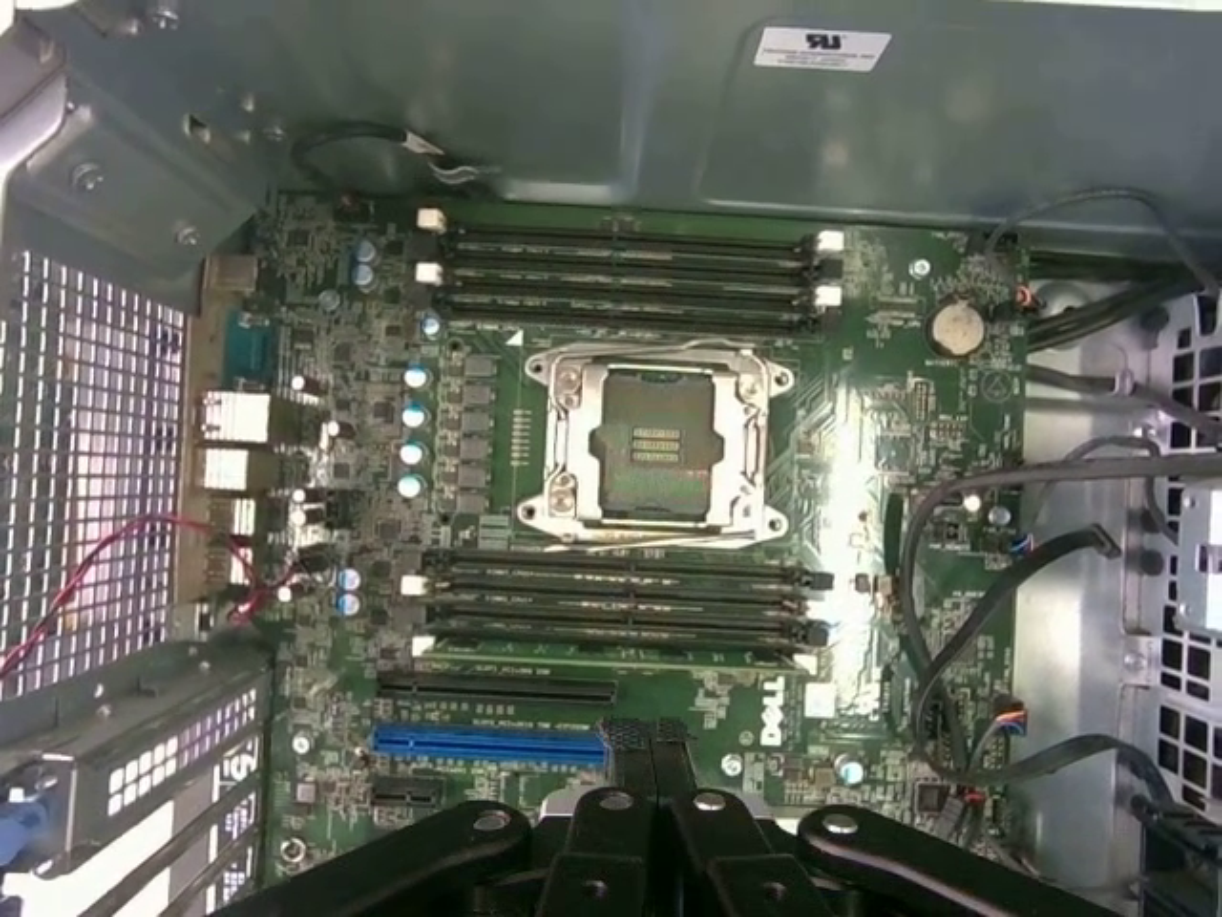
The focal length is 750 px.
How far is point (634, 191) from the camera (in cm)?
28.3
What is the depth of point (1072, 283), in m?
0.309
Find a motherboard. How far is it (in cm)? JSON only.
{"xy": [613, 453], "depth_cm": 28.7}
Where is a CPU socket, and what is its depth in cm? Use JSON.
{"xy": [655, 428], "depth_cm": 28.8}
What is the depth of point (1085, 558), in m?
0.305
